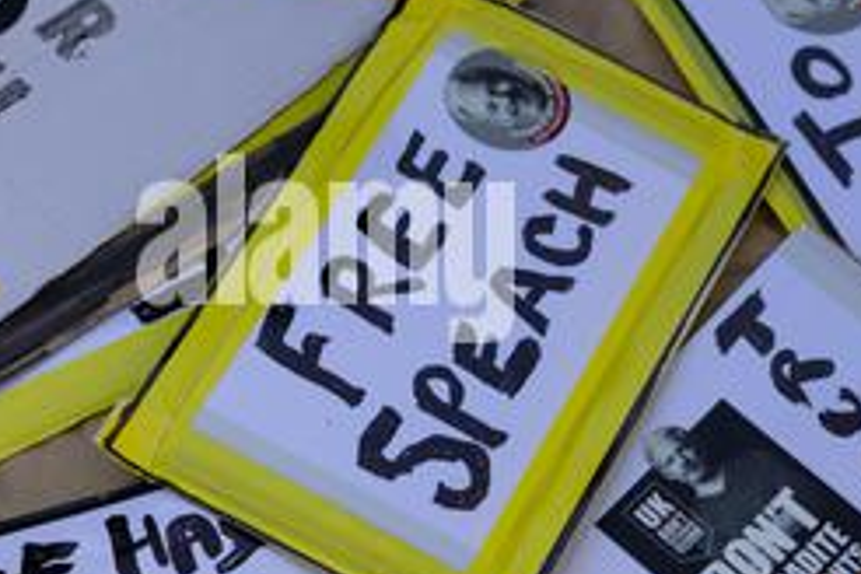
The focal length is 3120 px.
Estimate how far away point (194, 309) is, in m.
1.25
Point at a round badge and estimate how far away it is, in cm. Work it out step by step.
Location: (505, 103)
Opposite edges: (446, 82), (565, 124)
Span in pixels = √((565 - 446)² + (124 - 82)²) = 126 px
Physical span ≈ 5.2 cm
Distance from the camera = focal length × physical span / span in pixels = 3120 × 5.2 / 126 = 128.8 cm
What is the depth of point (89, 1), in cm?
131.5
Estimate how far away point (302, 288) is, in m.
1.25
